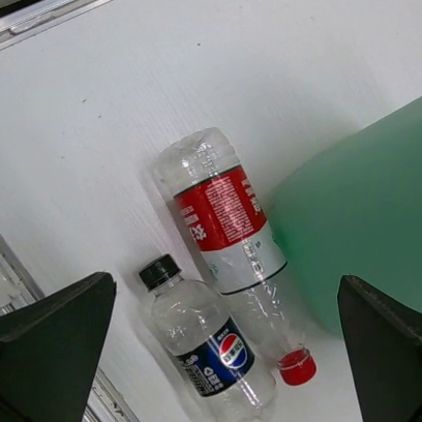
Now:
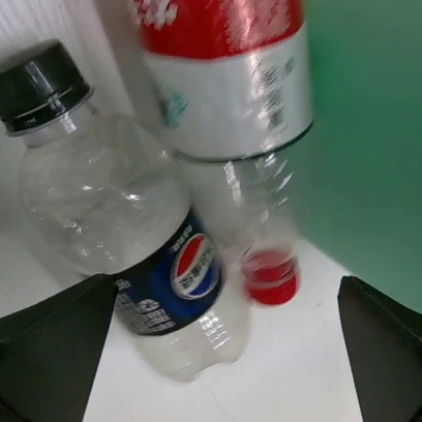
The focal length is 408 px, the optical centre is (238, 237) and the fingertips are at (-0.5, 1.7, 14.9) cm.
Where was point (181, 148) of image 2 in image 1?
[221, 290]
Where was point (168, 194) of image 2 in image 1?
[216, 311]
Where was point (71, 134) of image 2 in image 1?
[172, 288]
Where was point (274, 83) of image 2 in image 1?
[254, 251]
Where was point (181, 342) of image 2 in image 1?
[231, 399]
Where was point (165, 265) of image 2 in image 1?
[214, 347]
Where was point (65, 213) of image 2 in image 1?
[170, 323]
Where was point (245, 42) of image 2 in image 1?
[236, 237]
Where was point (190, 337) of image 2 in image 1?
[235, 396]
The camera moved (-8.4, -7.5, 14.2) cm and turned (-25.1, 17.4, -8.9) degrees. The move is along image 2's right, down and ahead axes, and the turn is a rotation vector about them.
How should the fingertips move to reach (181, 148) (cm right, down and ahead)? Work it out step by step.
Match in image 1: (221, 290)
Lens distortion: small
With the camera's turn undone = (221, 290) rotated by (25.1, -17.4, 8.9) degrees = (92, 89)
Parallax in x = 92 − 181 = -89 px
Pixels from centre = 92 − 238 = -146 px
Depth = (focal length × move right − pixels from centre × move ahead) ÷ parallax = (408 × (-8.4) − (-146) × 14.2) ÷ (-89) = (-3427.2 − (-2073.2)) ÷ (-89) = -1354 ÷ (-89) = 15.2 cm
Right of the camera = (x − centre x) × depth ÷ focal length = (181 − 238) × 15.2 ÷ 408 = -2.1 cm
Down from the camera = (y − centre y) × depth ÷ focal length = (148 − 237) × 15.2 ÷ 408 = -3.3 cm
From the fingertips = (right, down, depth) − fingertips = (-2.1, -3.3, 15.2) − (-0.5, 1.7, 14.9) = (-1.6, -5.0, 0.3) cm
Between the fingers? no
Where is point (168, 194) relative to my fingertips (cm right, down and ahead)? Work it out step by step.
Match in image 1: (216, 311)
Lens distortion: small
With the camera's turn undone = (216, 311) rotated by (25.1, -17.4, 8.9) degrees = (84, 112)
Parallax in x = 84 − 168 = -84 px
Pixels from centre = 84 − 238 = -154 px
Depth = (focal length × move right − pixels from centre × move ahead) ÷ parallax = (408 × (-8.4) − (-154) × 14.2) ÷ (-84) = (-3427.2 − (-2186.8)) ÷ (-84) = -1240.4 ÷ (-84) = 14.8 cm
Right of the camera = (x − centre x) × depth ÷ focal length = (168 − 238) × 14.8 ÷ 408 = -2.5 cm
Down from the camera = (y − centre y) × depth ÷ focal length = (194 − 237) × 14.8 ÷ 408 = -1.6 cm
From the fingertips = (right, down, depth) − fingertips = (-2.5, -1.6, 14.8) − (-0.5, 1.7, 14.9) = (-2.0, -3.3, -0.1) cm
Between the fingers? no
